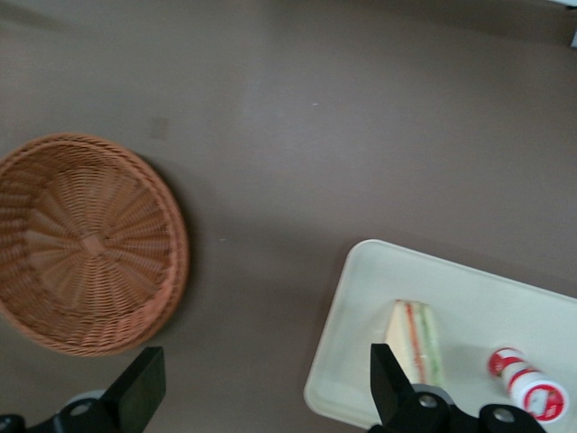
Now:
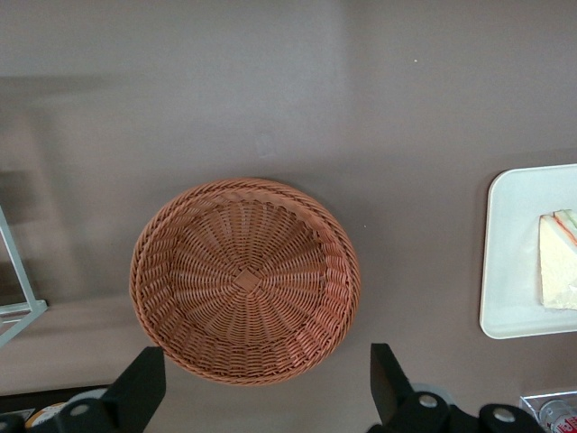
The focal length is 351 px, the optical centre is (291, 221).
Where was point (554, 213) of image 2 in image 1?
[411, 302]
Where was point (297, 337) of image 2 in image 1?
[119, 321]
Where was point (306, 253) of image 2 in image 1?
[155, 241]
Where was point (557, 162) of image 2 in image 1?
[426, 252]
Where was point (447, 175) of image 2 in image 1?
[315, 222]
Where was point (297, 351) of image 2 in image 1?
[110, 332]
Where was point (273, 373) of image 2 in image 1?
[75, 344]
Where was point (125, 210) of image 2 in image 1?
[17, 137]
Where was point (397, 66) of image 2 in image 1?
[297, 102]
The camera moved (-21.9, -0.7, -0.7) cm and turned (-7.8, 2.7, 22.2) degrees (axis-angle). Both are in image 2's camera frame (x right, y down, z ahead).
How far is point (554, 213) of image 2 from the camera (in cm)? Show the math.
Match in image 1: (411, 302)
Lens distortion: small
Without the rotation = (411, 302) rotated by (7.8, -2.7, -22.2) degrees = (404, 207)
Disparity in x = 404 - 554 = -150 px
Pixels from centre = 404 - 291 = 113 px
Depth = (focal length · move right - pixels from centre · move ahead) / disparity = (351 · (-21.9) - 113 · (-0.7)) / (-150) = (-7686.9 - (-79.1)) / (-150) = -7607.8 / (-150) = 50.7 cm
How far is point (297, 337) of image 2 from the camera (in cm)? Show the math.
Match in image 1: (119, 321)
Lens distortion: small
Without the rotation = (119, 321) rotated by (7.8, -2.7, -22.2) degrees = (147, 332)
Disparity in x = 147 - 297 = -150 px
Pixels from centre = 147 - 291 = -144 px
Depth = (focal length · move right - pixels from centre · move ahead) / disparity = (351 · (-21.9) - (-144) · (-0.7)) / (-150) = (-7686.9 - 100.8) / (-150) = -7787.7 / (-150) = 51.9 cm
